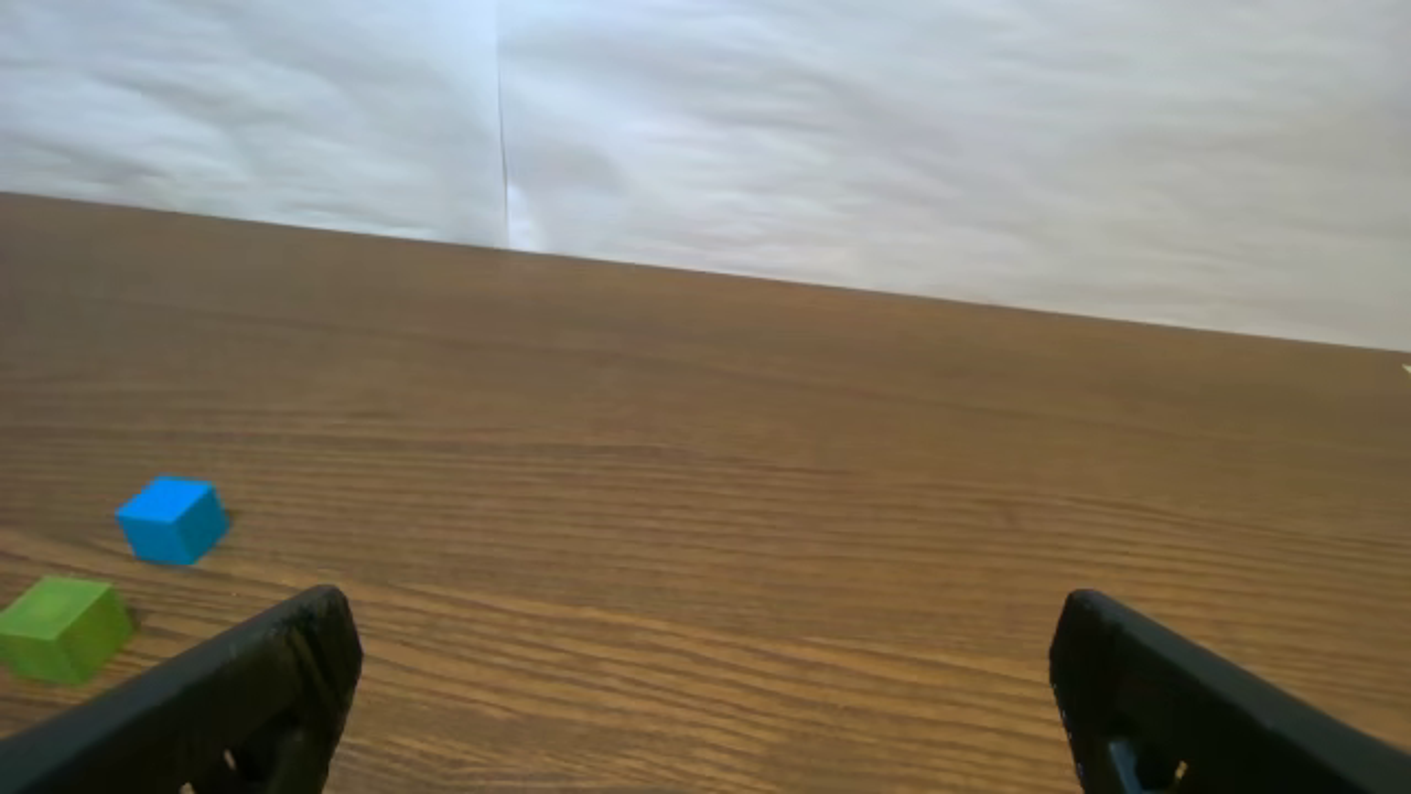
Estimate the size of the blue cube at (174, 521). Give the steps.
Actual span ≈ 3.8 cm
Edges: (147, 488), (202, 555)
Span in pixels = √((202 − 147)² + (555 − 488)²) = 87 px
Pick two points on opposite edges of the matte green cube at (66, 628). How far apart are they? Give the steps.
Actual span ≈ 3.7 cm
Edges: (66, 578), (66, 682)
Span in pixels = 682 − 578 = 104 px
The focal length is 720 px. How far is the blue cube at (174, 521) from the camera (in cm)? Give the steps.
Distance = focal length × actual span ÷ span in pixels = 720 × 3.8 ÷ 87 = 31.4 cm
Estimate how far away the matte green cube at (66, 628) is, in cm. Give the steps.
Distance = focal length × actual span ÷ span in pixels = 720 × 3.7 ÷ 104 = 25.6 cm
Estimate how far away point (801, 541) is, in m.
0.36
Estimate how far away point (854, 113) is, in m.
0.56
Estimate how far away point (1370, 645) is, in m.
0.33
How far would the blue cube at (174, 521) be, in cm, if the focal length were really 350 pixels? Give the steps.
Distance = focal length × actual span ÷ span in pixels = 350 × 3.8 ÷ 87 = 15.3 cm
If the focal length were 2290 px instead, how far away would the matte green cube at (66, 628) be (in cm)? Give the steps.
Distance = focal length × actual span ÷ span in pixels = 2290 × 3.7 ÷ 104 = 81.5 cm
